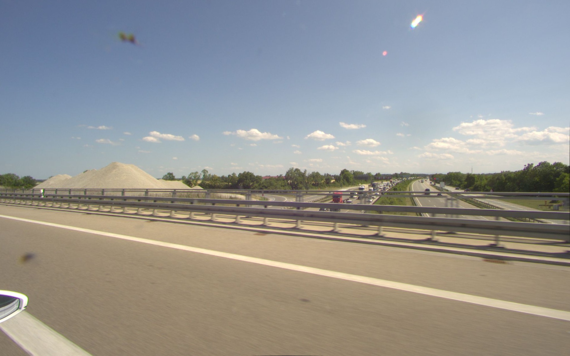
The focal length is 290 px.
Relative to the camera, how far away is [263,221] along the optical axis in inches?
434

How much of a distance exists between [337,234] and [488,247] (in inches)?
143

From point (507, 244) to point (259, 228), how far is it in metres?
6.71

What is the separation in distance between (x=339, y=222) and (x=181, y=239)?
4521 mm

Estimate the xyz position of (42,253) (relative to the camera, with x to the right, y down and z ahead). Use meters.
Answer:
(-5.41, 1.50, 6.51)

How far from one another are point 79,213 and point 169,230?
31.2ft

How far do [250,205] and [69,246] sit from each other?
17.7 feet

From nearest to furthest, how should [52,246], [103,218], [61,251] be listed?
[61,251] < [52,246] < [103,218]

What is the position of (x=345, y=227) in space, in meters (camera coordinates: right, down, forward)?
(1.93, 1.37, 9.40)

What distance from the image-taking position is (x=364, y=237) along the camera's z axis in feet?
26.2

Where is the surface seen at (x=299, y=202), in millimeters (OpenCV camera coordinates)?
(517, 659, 10731)

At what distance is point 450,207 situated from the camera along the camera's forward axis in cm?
791

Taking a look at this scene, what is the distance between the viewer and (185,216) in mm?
12882

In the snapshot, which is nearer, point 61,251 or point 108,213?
point 61,251

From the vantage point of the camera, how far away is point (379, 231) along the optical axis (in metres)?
8.07

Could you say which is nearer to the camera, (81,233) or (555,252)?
(555,252)

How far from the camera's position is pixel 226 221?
11345 millimetres

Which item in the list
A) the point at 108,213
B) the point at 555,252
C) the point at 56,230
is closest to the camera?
the point at 555,252

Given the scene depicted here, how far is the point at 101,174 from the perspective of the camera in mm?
76827

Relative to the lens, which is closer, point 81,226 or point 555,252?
point 555,252

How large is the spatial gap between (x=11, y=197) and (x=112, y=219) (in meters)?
19.8

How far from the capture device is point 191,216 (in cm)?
1250

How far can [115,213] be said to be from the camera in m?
14.8
